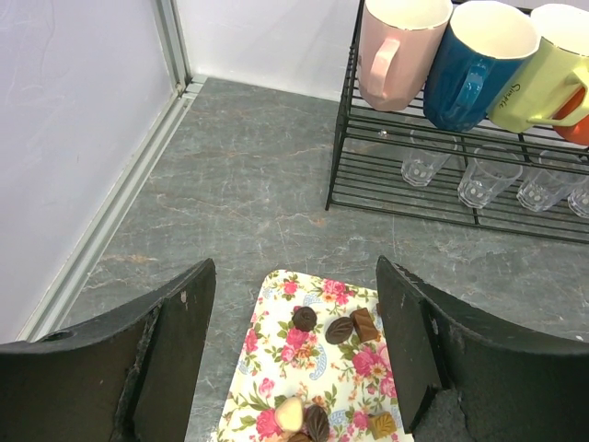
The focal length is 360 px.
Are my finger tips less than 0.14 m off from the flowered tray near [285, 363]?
No.
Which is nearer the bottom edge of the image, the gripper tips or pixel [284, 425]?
Pixel [284, 425].
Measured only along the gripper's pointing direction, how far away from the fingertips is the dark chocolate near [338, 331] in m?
Roughly 0.083 m.
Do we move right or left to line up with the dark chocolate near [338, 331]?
Right.
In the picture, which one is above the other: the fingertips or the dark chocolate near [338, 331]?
The fingertips.
